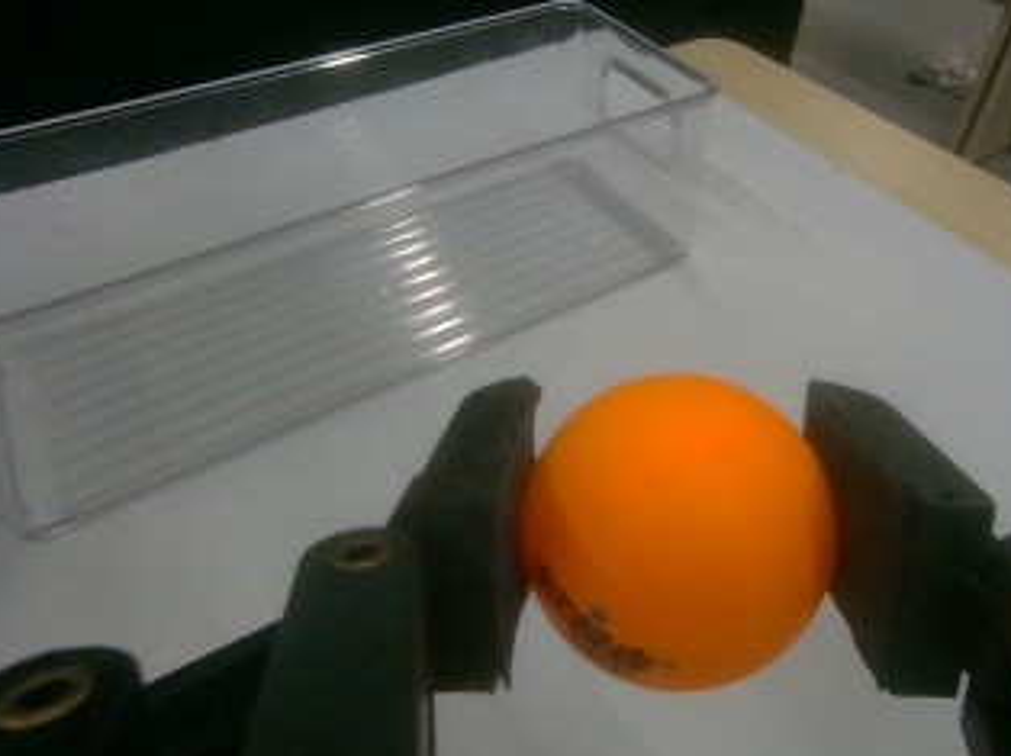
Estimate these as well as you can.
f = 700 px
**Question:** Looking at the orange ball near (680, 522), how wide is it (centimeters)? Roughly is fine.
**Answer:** 4 centimeters.

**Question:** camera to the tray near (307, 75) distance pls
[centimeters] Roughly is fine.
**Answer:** 26 centimeters.

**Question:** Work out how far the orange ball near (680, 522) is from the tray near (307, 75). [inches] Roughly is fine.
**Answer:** 10 inches.

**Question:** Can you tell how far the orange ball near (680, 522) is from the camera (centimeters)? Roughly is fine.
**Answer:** 8 centimeters.

